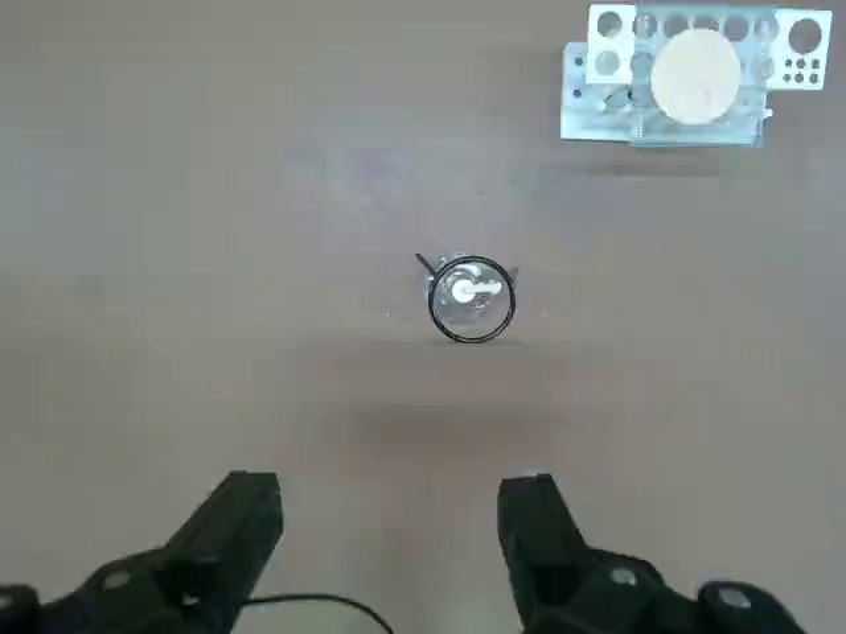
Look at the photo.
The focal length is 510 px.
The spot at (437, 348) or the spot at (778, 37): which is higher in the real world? spot at (778, 37)
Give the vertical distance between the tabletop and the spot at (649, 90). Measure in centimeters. 9.5
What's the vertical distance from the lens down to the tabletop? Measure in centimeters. 59.7
